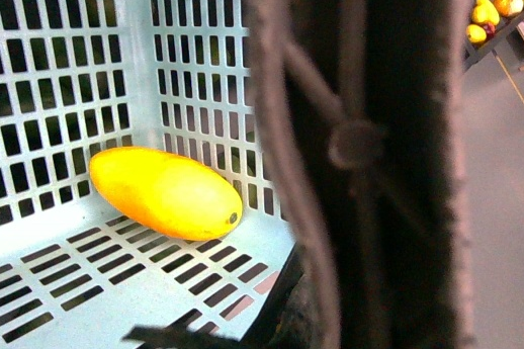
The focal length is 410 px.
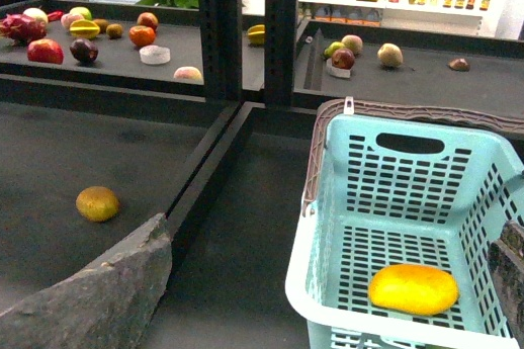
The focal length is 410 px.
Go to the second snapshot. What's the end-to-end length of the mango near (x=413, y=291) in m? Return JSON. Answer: {"answer_m": 0.119}
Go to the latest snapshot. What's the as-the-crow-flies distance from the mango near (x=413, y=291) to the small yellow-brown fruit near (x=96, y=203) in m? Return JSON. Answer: {"answer_m": 0.519}
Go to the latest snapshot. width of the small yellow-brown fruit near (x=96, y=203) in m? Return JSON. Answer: {"answer_m": 0.072}
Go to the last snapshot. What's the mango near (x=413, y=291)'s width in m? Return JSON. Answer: {"answer_m": 0.063}
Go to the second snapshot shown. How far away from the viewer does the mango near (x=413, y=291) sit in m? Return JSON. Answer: {"answer_m": 0.519}
